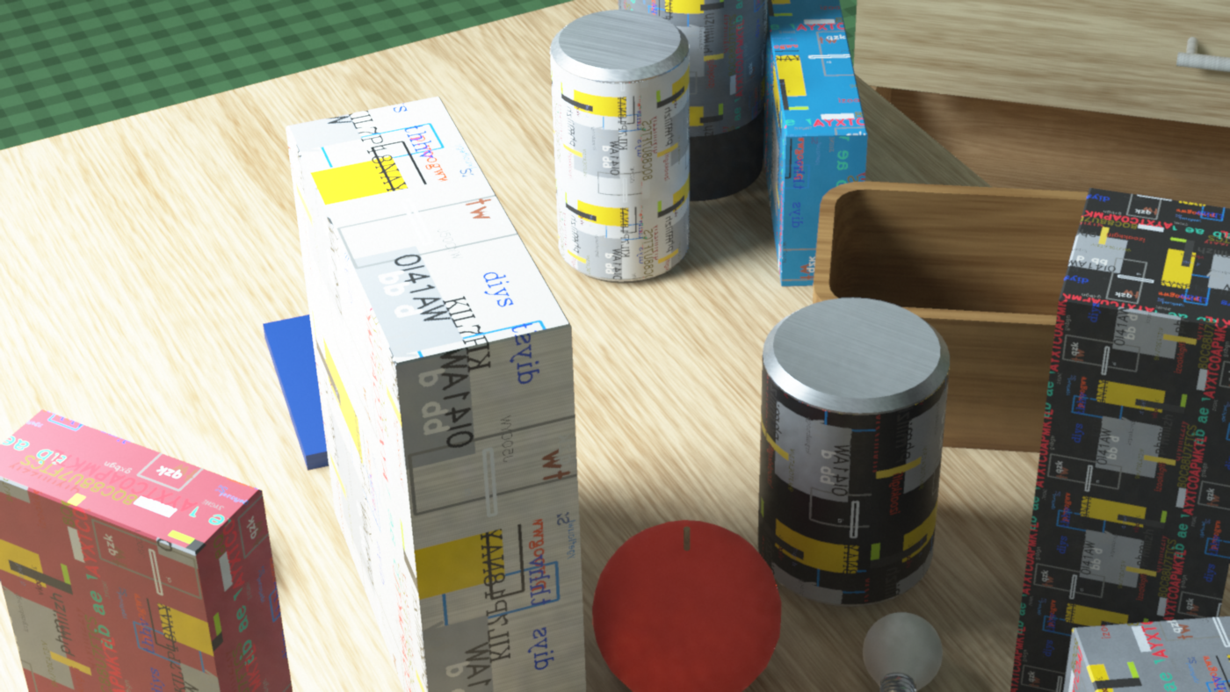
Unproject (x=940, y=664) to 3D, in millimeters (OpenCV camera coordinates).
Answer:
(128, 125, 870)

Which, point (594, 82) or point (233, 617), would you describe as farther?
point (594, 82)

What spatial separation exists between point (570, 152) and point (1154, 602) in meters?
0.380

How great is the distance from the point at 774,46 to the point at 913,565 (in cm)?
31.7

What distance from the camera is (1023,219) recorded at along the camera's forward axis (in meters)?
1.039

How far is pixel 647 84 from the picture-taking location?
1036 millimetres

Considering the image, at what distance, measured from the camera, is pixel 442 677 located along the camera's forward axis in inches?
32.27

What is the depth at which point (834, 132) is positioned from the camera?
104.8 cm

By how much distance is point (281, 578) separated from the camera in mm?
939

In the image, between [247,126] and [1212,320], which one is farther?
[247,126]

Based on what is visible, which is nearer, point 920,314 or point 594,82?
point 920,314

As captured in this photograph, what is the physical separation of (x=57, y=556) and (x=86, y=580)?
0.013 m

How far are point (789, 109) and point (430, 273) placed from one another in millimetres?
342

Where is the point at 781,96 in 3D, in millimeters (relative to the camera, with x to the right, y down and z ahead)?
(81, -121, 1075)

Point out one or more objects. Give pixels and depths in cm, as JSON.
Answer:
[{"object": "box", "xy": [442, 404], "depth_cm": 74.6}]

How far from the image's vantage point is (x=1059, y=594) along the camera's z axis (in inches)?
32.84

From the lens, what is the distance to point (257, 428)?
1.019 meters

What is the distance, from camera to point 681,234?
3.620 feet
